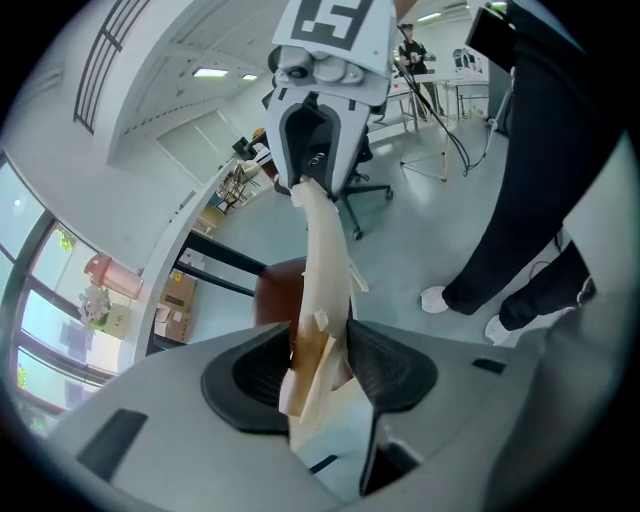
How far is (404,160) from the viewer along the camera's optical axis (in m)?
1.104

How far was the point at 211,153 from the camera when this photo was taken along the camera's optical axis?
3.266 metres

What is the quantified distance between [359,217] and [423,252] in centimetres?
49.4

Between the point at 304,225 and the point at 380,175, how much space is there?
79.5 cm

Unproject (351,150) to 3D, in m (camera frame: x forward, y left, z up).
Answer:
(0.118, -0.031, 0.090)

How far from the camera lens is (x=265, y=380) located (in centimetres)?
7.0

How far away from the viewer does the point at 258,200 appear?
86.26 inches

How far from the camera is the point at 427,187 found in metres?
0.877

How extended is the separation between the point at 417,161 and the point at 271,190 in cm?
191.7

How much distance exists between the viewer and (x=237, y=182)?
113.27 inches

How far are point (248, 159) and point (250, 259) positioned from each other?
5.263 meters

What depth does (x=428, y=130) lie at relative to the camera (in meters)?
1.165

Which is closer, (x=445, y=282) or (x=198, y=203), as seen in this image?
(x=198, y=203)

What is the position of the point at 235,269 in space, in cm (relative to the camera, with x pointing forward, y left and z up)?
(150.6, 87.6, -19.4)

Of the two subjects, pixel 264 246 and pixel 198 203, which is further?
pixel 264 246

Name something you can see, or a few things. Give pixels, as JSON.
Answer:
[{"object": "backrest", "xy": [276, 294]}]

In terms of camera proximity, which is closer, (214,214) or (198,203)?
(198,203)

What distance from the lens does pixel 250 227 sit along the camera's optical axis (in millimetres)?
1833
